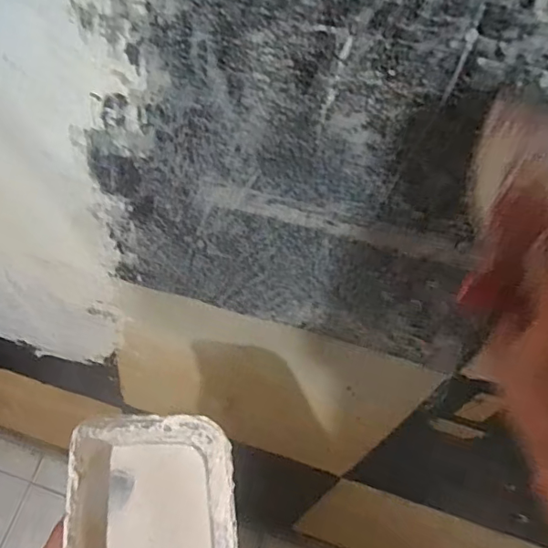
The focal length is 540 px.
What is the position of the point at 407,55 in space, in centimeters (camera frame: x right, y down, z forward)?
(7.5, -13.1, 35.4)

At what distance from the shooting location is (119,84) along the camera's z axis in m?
0.40

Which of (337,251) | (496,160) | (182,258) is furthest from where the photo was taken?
(182,258)

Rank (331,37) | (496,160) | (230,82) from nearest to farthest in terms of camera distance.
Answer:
(496,160) < (331,37) < (230,82)

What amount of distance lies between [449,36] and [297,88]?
0.307ft

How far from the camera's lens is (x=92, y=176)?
47.8 centimetres

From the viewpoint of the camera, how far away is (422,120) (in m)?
0.39

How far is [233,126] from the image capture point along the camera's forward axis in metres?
0.42

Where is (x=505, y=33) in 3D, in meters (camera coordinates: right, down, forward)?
(0.122, -0.132, 0.336)

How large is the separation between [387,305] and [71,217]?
0.33 meters

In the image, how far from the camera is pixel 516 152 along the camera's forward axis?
1.044 ft

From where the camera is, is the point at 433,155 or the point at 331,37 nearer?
the point at 331,37

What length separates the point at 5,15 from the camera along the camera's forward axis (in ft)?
1.21

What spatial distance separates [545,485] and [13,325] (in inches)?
28.32

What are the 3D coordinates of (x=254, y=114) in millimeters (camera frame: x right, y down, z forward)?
(-18, -116, 406)

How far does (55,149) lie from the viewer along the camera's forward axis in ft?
1.51

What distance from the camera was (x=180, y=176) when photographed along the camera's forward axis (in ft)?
1.52

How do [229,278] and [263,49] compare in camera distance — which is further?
[229,278]

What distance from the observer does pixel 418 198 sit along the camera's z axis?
0.44 meters

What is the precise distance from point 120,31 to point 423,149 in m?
0.23

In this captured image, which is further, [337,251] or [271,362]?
[271,362]

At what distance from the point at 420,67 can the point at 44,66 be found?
26.7 centimetres

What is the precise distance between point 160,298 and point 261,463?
79.6cm
